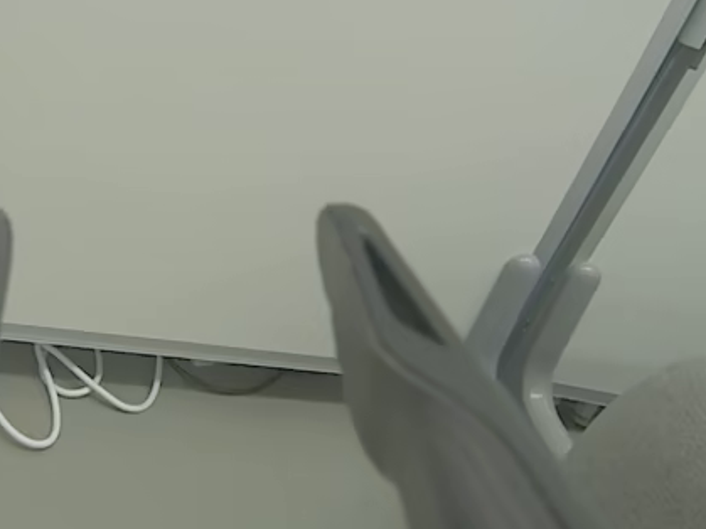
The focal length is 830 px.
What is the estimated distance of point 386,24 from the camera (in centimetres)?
70.9

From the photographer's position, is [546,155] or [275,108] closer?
[275,108]

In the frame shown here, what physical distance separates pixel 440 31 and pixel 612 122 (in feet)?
0.726

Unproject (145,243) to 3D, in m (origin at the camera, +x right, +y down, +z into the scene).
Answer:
(-0.191, -0.018, 0.754)

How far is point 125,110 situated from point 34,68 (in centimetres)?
8.5

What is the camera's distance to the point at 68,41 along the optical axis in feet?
2.032

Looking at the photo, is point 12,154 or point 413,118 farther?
point 413,118

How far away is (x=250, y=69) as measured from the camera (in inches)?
27.15

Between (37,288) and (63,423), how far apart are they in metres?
0.141

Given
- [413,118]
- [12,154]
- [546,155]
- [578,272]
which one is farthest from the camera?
[578,272]

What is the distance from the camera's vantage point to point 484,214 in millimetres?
867

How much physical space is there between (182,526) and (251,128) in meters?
0.363

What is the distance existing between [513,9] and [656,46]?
0.161 meters

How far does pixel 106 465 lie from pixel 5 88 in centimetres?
36.8

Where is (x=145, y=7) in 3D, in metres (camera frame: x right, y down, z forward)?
(-0.162, -0.205, 0.627)

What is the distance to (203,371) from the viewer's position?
0.927 m

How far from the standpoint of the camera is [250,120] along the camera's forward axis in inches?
28.22

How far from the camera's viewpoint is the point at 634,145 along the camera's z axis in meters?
0.878

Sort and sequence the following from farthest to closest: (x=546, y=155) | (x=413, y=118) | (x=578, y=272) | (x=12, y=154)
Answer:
(x=578, y=272) > (x=546, y=155) > (x=413, y=118) > (x=12, y=154)

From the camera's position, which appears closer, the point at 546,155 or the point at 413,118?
the point at 413,118

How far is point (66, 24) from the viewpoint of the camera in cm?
61.2

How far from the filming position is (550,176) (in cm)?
86.5

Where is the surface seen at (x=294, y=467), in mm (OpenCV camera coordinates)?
(-61, 207, 871)
